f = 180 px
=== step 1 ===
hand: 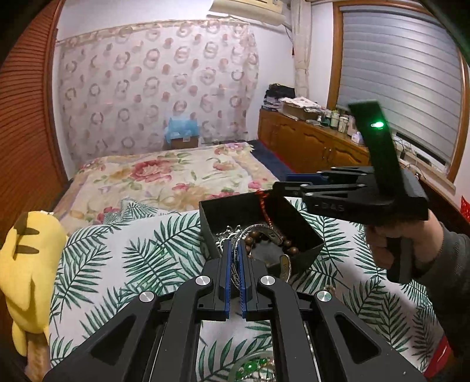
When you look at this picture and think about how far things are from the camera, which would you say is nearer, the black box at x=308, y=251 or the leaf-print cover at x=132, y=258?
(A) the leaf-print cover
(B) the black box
B
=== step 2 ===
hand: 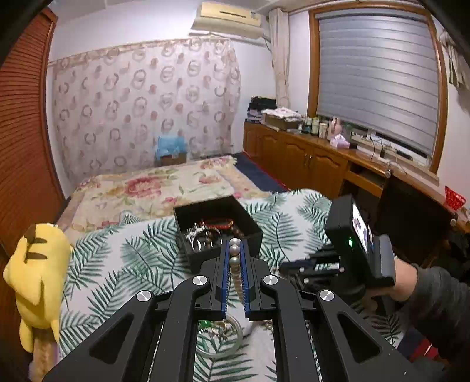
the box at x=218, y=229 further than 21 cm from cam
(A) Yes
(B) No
A
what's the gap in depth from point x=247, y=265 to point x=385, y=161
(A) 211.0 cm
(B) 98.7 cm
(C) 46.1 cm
B
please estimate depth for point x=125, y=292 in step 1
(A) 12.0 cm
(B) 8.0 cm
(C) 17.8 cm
C
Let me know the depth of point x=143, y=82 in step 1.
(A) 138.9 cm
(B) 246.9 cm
A
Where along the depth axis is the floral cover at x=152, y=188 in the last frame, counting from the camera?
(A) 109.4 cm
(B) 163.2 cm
A
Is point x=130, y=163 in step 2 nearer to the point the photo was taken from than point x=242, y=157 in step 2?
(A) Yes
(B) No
B
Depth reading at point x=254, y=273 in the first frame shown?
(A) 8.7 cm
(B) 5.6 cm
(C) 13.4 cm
A
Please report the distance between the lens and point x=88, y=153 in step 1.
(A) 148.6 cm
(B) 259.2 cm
A
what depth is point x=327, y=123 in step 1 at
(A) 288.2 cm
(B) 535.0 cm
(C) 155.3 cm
C
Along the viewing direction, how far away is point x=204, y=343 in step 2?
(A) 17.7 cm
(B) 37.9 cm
A
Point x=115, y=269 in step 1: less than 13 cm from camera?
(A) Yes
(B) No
B
